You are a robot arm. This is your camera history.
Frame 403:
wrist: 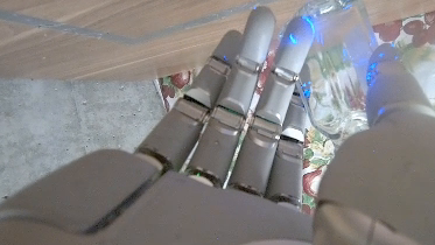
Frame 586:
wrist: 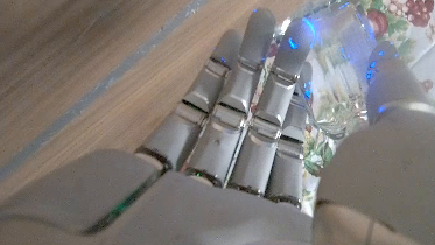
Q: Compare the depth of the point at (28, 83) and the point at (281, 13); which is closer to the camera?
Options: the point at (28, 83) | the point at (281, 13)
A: the point at (28, 83)
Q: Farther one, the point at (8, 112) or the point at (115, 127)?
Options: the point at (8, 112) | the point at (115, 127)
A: the point at (115, 127)
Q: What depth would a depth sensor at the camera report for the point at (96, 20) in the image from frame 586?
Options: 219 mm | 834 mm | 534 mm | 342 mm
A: 219 mm
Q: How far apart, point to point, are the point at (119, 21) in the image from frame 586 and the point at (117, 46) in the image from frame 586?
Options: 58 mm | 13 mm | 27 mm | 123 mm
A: 27 mm
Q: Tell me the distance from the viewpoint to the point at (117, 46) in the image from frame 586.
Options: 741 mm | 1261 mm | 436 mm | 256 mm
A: 256 mm
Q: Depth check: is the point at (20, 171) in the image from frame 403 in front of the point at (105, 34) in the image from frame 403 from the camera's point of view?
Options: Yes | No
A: No
